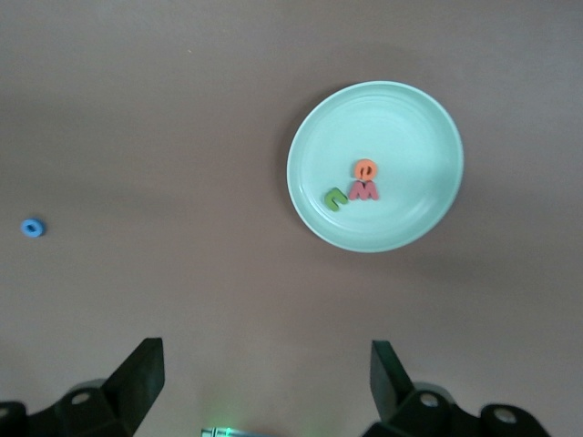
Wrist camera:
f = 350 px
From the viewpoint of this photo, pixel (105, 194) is 44.6 centimeters away.
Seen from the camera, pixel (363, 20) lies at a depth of 36.7 centimeters.
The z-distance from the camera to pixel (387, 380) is 12.0 centimeters.
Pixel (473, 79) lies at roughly 38.6 centimeters from the camera.
